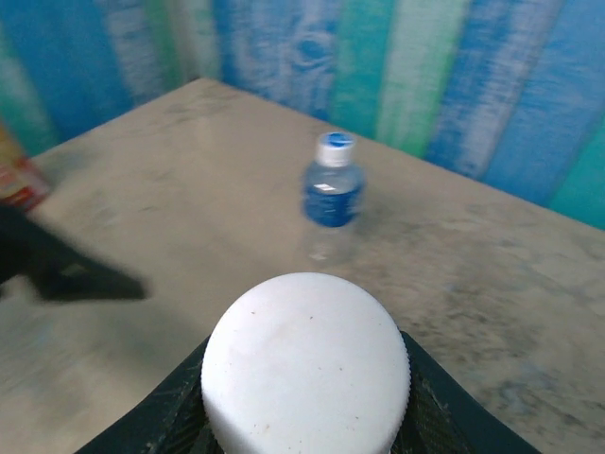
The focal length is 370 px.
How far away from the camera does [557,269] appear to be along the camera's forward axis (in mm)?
442

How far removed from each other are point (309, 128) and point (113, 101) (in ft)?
1.336

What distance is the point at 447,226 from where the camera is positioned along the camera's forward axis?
1.611ft

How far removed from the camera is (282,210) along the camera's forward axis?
0.513m

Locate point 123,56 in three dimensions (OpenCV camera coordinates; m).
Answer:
(-0.349, -0.328, 0.715)

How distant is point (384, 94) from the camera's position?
59.2 cm

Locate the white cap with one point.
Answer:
(306,364)

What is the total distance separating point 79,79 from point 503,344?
780mm

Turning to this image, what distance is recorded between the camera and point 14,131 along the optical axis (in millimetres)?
621

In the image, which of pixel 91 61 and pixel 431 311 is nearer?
pixel 431 311

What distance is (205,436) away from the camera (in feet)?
0.260

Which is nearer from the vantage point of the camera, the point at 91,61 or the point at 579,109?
the point at 579,109

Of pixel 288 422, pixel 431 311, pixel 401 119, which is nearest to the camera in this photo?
pixel 288 422

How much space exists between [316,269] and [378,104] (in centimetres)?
32.1

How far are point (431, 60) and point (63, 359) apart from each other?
579mm

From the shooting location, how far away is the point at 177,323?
0.392 m

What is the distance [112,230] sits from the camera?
0.487 m

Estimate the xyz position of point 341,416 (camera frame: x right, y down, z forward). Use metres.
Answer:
(0.007, 0.035, 0.066)
